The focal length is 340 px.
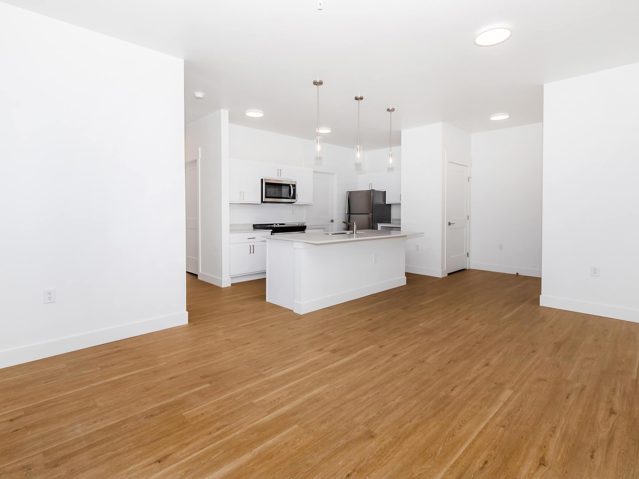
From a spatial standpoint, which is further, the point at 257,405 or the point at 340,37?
the point at 340,37

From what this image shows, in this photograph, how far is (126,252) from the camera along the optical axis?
310 centimetres

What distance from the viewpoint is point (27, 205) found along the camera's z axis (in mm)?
2615

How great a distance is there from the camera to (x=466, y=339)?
10.1 feet

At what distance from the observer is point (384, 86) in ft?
13.2

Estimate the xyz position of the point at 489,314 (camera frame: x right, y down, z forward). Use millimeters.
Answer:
(1913, 838, 3829)

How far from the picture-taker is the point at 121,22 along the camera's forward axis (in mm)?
2743

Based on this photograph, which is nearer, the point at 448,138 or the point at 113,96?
the point at 113,96

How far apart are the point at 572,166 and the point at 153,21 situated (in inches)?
174

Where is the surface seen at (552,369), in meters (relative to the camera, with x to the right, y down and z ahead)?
(1.71, 0.96, 2.50)

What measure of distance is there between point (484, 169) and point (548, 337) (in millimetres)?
4092

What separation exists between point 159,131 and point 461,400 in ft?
10.9

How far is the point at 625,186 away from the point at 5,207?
560 centimetres

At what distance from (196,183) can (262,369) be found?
13.4 ft

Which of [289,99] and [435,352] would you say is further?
[289,99]

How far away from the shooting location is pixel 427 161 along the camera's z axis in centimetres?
589

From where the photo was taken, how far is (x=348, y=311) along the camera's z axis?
12.8ft

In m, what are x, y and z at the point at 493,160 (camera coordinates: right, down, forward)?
(3.22, -1.46, 6.30)

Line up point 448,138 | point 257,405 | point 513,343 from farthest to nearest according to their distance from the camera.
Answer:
1. point 448,138
2. point 513,343
3. point 257,405

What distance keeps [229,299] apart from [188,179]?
2614 mm

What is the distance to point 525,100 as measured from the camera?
4525mm

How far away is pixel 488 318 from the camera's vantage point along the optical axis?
369 cm

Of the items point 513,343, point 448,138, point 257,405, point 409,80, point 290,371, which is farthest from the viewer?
point 448,138
